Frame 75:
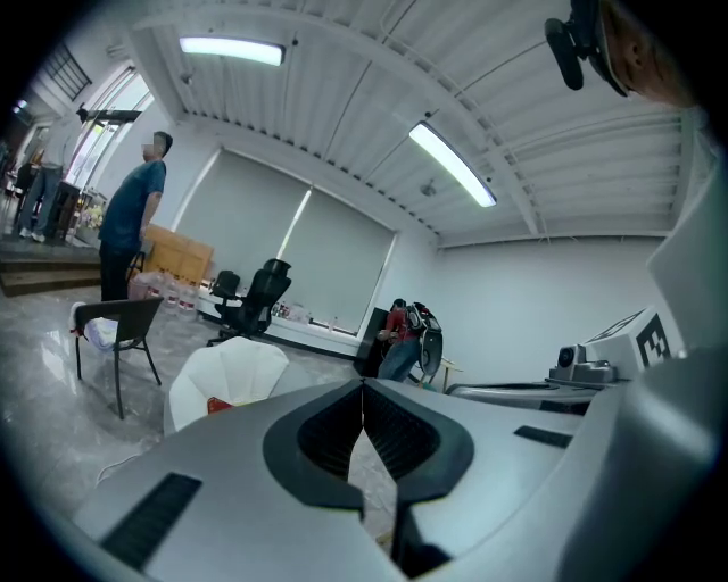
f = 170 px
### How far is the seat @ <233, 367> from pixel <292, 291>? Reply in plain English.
Taking depth into account, the seat @ <233, 367> and pixel <292, 291> are 1.88 m apart.

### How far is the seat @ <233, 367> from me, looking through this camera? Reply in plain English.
Measured from the camera, the seat @ <233, 367> is 0.82 m away.

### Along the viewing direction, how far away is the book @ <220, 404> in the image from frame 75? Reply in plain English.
Relative to the camera, the book @ <220, 404> in the image from frame 75 sits at a depth of 0.60 m.

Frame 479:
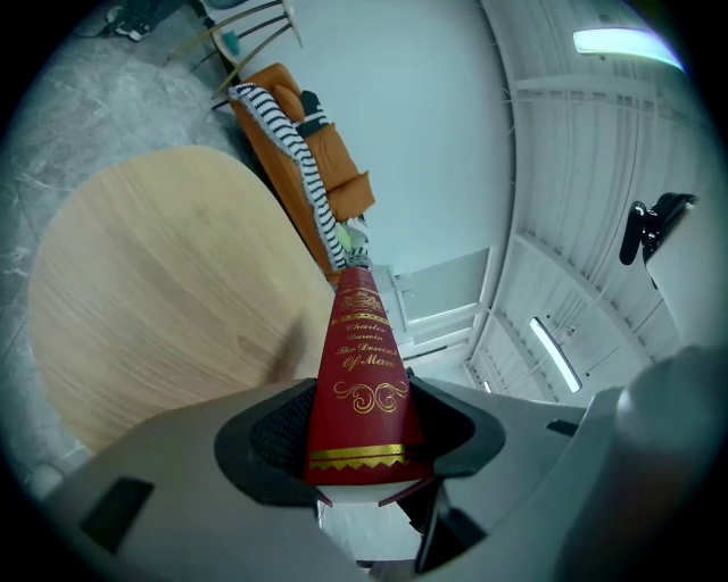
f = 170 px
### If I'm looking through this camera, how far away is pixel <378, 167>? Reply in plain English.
Relative to the camera, pixel <378, 167> sits at a depth of 1.49 m.

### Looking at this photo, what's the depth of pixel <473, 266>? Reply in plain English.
Pixel <473, 266> lies at roughly 2.55 m from the camera.

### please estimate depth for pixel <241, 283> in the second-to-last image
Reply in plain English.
In camera coordinates, pixel <241, 283> in the second-to-last image has a depth of 2.30 m.

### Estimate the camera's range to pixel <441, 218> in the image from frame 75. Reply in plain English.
The depth of pixel <441, 218> in the image from frame 75 is 2.73 m.

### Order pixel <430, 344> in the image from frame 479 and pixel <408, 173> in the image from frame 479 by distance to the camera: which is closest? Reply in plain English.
When pixel <430, 344> in the image from frame 479 and pixel <408, 173> in the image from frame 479 are compared by distance to the camera, the closer is pixel <408, 173> in the image from frame 479.

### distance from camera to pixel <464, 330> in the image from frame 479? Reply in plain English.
The estimated depth of pixel <464, 330> in the image from frame 479 from the camera is 3.90 m.

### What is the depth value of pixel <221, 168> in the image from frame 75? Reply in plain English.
The distance between the lens and pixel <221, 168> in the image from frame 75 is 1.90 m.

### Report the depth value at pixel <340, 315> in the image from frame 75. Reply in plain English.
Pixel <340, 315> in the image from frame 75 lies at roughly 2.95 m from the camera.

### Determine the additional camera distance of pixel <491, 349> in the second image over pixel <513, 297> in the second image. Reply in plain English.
The depth of pixel <491, 349> in the second image exceeds that of pixel <513, 297> in the second image by 1.11 m.

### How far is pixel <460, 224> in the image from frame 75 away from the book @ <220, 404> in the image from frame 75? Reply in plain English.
The distance separating pixel <460, 224> in the image from frame 75 and the book @ <220, 404> in the image from frame 75 is roughly 3.61 m.

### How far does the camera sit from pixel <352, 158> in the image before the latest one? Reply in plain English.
The camera is separated from pixel <352, 158> in the image before the latest one by 2.10 m.

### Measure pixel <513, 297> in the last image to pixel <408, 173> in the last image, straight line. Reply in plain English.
From pixel <513, 297> in the last image to pixel <408, 173> in the last image it is 2.87 m.

